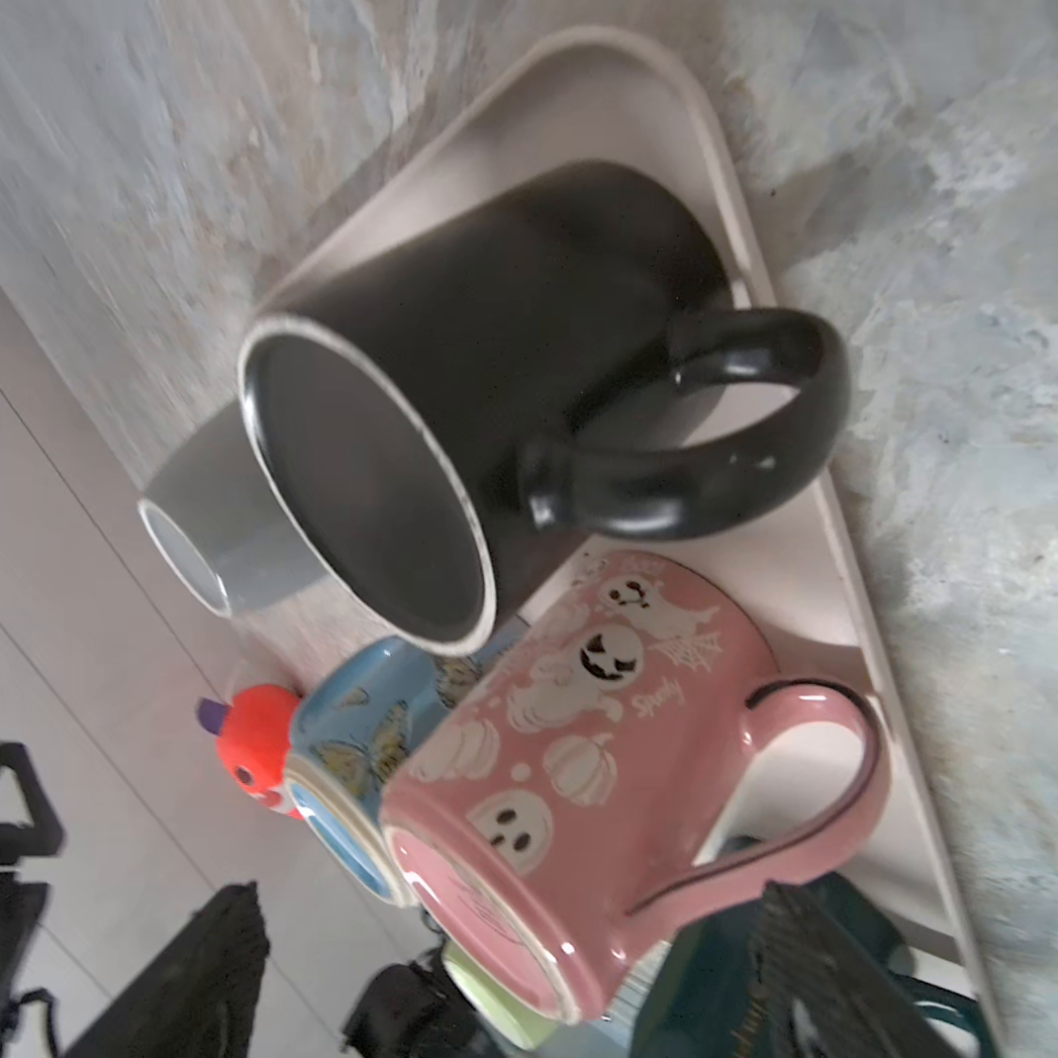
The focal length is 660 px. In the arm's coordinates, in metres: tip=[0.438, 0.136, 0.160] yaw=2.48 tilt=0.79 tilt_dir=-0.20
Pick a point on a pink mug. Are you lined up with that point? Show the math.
Pink mug: pixel (555, 805)
Where the gripper would land if it went straight down: (865, 443)
Offset right in the image ≈ -0.020 m
Offset up in the image ≈ -0.069 m
Image right, in the arm's axes = (cos(yaw), sin(yaw)) = (cos(2.48), sin(2.48)) = (-0.789, 0.614)
Image up, in the arm's axes = (-sin(yaw), cos(yaw)) = (-0.614, -0.789)
Move = offset right · image right + offset up · image up = -0.020 · (-0.789, 0.614) + (-0.069) · (-0.614, -0.789) = (0.058, 0.042) m
Goal = tip + move = (0.438, 0.136) + (0.058, 0.042) = (0.496, 0.178) m
Distance to move = √(0.058² + 0.042²) = 0.072 m
Lined up (within 0.02 m)? 0.072 ≥ 0.02, so no
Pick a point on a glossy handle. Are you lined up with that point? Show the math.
Glossy handle: pixel (688, 491)
Where the gripper would land if it went straight down: (865, 443)
Offset right in the image ≈ -0.011 m
Offset up in the image ≈ 0.032 m, after correcting for the viewing angle (in raw pixels, the point is below the landing spot)
Image right, in the arm's axes = (cos(yaw), sin(yaw)) = (cos(2.48), sin(2.48)) = (-0.789, 0.614)
Image up, in the arm's axes = (-sin(yaw), cos(yaw)) = (-0.614, -0.789)
Move = offset right · image right + offset up · image up = -0.011 · (-0.789, 0.614) + 0.032 · (-0.614, -0.789) = (-0.011, -0.032) m
Goal = tip + move = (0.438, 0.136) + (-0.011, -0.032) = (0.427, 0.104) m
Distance to move = √((-0.011)² + (-0.032)²) = 0.034 m
Lined up (within 0.02 m)? 0.034 ≥ 0.02, so no
